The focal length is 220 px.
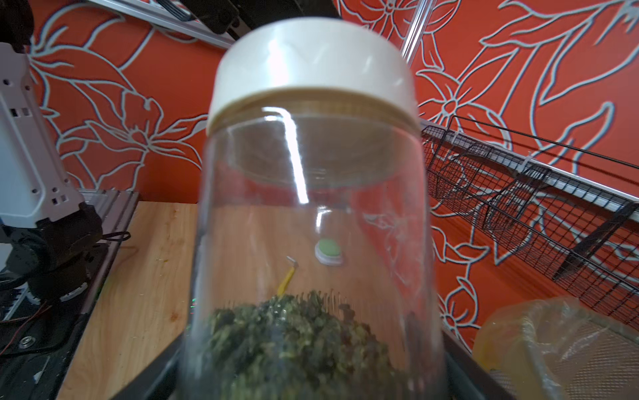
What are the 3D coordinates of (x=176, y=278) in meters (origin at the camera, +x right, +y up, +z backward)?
(-0.276, -0.156, -0.452)

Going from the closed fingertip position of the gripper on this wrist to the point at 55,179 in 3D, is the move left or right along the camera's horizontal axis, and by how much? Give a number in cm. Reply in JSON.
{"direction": "left", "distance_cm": 35.0}

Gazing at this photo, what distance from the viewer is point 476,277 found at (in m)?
0.537

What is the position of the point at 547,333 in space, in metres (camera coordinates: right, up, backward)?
(0.247, -0.136, -0.235)

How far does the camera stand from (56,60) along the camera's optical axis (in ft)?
1.527

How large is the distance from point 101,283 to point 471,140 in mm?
820

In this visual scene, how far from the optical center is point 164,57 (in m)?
0.530

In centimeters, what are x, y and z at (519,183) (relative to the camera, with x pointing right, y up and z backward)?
(43.4, 2.3, -46.8)

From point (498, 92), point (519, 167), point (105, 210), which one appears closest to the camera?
point (519, 167)

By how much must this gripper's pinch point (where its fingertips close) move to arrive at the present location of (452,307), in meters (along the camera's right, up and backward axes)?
(0.361, -0.220, -0.484)

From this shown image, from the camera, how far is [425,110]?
2.243 ft

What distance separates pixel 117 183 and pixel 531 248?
1002 mm

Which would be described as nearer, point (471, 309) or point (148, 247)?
point (148, 247)

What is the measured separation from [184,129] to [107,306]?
0.421 m

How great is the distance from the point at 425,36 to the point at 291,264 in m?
0.871

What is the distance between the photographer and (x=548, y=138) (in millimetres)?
435

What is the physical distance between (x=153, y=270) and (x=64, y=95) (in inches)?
16.46

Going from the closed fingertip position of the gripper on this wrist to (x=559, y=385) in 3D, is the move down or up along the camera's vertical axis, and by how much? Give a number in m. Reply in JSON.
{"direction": "down", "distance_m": 0.074}

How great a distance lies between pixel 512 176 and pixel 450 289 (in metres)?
0.298

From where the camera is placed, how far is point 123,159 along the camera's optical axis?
0.595 m

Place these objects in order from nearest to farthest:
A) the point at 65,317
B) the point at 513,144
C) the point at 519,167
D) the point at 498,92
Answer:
the point at 65,317 < the point at 519,167 < the point at 513,144 < the point at 498,92

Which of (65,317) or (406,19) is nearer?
(65,317)

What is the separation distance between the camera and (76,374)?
29.5 centimetres

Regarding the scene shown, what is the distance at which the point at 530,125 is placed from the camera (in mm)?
460

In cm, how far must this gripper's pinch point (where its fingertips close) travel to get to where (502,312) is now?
24.1

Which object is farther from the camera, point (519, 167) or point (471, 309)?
point (471, 309)

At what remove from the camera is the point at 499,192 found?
498 millimetres
